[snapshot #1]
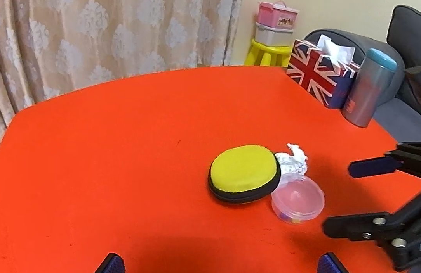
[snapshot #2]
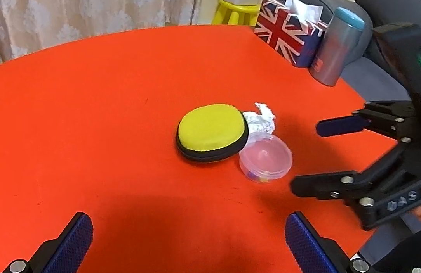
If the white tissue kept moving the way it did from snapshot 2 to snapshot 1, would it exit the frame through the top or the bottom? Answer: The bottom.
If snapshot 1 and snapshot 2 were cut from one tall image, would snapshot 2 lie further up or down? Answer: Down.
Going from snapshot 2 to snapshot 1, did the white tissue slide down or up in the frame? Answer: Down.
